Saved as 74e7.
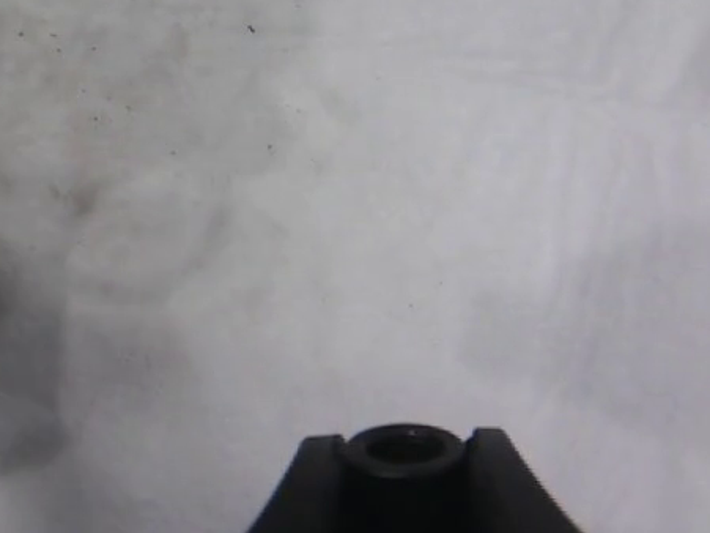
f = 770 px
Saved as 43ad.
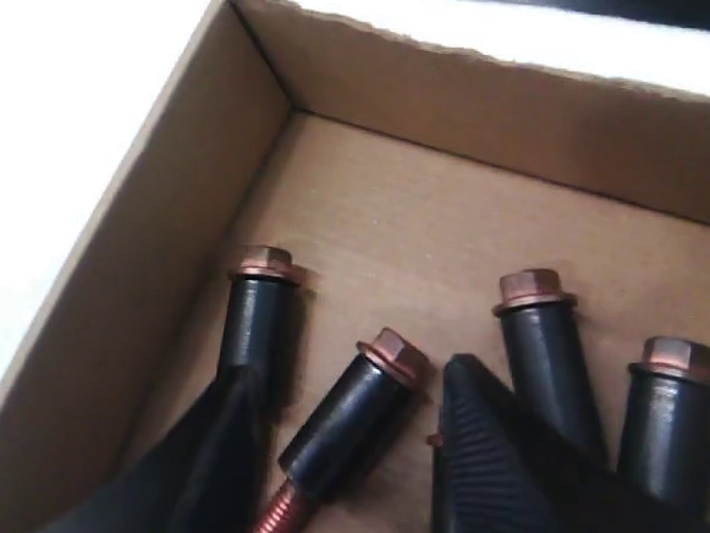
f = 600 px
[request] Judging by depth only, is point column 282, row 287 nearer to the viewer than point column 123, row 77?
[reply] yes
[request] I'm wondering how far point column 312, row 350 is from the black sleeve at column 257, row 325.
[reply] 1.7 cm
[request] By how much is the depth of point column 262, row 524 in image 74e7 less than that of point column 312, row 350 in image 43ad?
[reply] 7.0 cm
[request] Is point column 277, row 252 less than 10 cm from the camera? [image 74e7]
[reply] no
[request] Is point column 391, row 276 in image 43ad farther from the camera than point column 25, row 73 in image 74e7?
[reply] no
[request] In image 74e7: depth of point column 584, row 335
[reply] 21.9 cm
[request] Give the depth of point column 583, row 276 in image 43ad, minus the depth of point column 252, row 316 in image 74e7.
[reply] -8.3 cm
